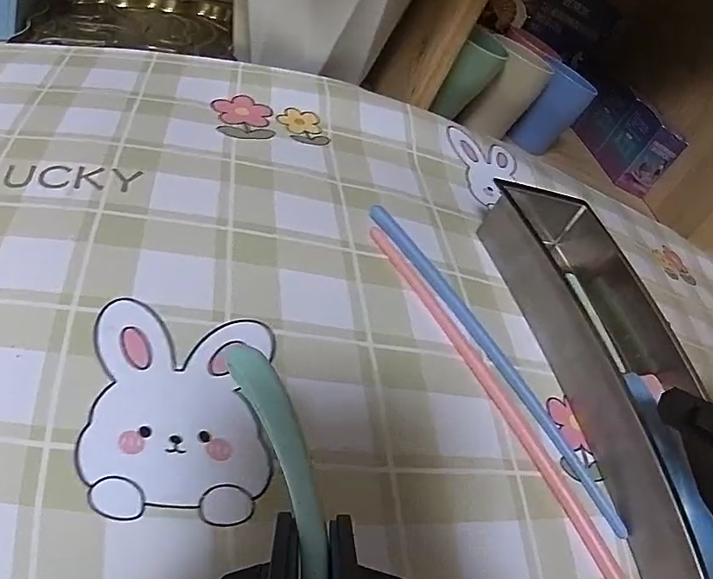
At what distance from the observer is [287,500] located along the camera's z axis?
17.5 cm

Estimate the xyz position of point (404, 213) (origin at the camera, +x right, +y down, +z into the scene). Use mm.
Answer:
(30, -47, 327)

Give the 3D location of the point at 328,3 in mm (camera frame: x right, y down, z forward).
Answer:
(-16, -220, 364)

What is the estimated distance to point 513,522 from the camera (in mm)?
206

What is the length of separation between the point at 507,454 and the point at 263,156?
8.51 inches

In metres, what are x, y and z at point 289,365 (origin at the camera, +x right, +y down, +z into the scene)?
(-0.027, 0.031, 0.216)

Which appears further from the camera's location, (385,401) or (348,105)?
(348,105)

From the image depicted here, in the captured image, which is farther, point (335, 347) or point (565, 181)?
point (565, 181)

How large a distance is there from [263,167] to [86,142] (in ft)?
0.341

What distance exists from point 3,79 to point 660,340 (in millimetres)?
465

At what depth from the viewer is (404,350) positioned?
0.811ft

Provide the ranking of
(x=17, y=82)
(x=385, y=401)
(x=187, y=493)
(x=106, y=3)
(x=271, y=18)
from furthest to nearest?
(x=106, y=3) → (x=271, y=18) → (x=17, y=82) → (x=385, y=401) → (x=187, y=493)

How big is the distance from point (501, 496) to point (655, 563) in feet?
0.312

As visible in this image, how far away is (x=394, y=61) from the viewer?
1.506 feet

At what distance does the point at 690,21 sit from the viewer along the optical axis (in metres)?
0.588

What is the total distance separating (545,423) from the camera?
25.2 cm

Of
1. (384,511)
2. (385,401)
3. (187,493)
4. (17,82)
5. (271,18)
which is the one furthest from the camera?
(271,18)

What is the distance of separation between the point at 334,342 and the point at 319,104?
0.701ft

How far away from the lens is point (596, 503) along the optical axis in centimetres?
23.2

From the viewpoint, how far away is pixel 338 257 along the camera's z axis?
0.274m

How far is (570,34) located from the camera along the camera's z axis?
66.3cm

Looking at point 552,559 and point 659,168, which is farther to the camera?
point 659,168

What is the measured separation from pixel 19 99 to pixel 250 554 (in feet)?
0.997
